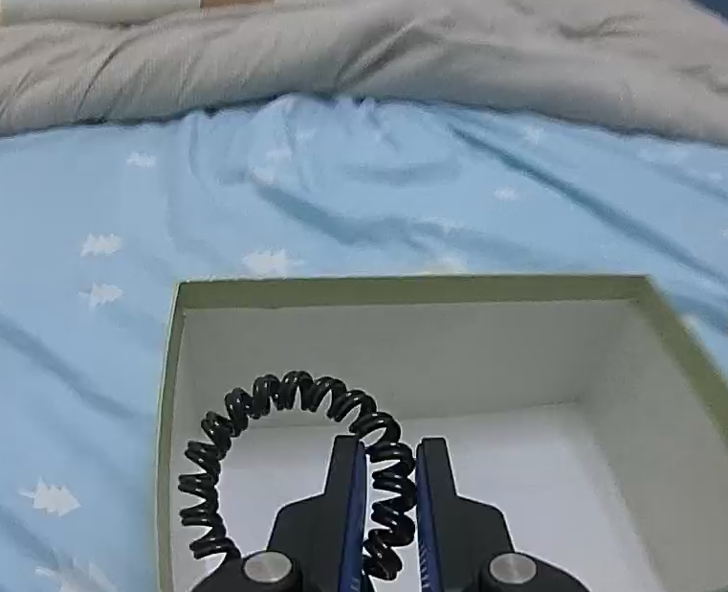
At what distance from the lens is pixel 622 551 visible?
282 millimetres

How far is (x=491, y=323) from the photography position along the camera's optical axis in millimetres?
295

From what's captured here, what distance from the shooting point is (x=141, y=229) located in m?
0.444

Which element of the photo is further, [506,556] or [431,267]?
[431,267]

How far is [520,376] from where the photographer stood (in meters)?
0.330

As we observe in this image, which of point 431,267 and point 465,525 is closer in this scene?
point 465,525

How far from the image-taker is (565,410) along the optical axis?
13.95 inches

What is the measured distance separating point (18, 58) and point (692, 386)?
0.718 meters

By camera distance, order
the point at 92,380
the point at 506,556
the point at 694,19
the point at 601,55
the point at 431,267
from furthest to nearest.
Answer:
the point at 694,19, the point at 601,55, the point at 431,267, the point at 92,380, the point at 506,556

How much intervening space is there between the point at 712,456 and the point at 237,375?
23.7 cm

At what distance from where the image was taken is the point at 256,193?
1.634 ft

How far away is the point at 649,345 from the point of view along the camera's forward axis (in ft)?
0.953

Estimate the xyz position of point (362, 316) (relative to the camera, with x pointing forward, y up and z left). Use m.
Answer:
(0.276, -0.010, 0.001)

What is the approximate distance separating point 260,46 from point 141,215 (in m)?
0.266

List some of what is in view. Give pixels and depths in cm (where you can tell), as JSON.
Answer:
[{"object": "open green box", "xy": [705, 366], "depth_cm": 24.9}, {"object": "black coiled band", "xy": [285, 423]}, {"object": "grey duvet", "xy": [400, 60], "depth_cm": 64.9}]

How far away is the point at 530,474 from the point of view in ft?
1.043

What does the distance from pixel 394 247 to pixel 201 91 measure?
300 millimetres

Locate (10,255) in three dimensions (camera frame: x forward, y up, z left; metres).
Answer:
(0.402, 0.032, 0.278)
